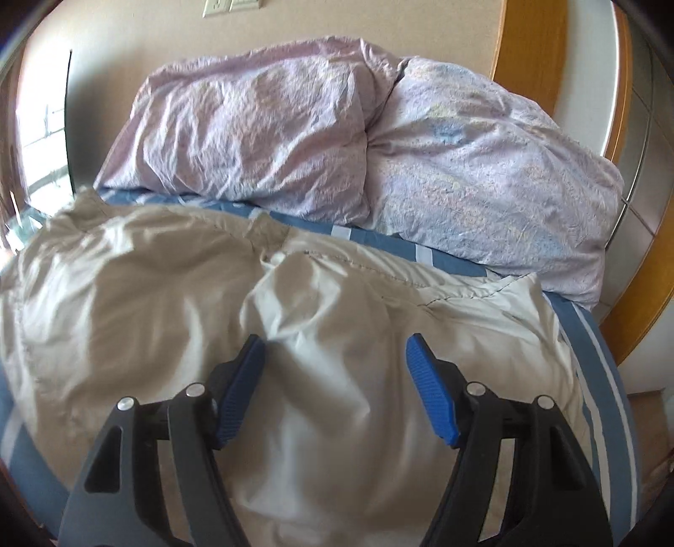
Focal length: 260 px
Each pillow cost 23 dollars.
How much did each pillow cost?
Each pillow cost 23 dollars.

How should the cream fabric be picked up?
Pinch a loose fold or edge of it and lift slowly so it doesn't drag the bedding along.

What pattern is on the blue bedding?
Striped

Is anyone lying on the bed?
No, nobody is there.

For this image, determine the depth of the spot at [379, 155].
15.3 in.

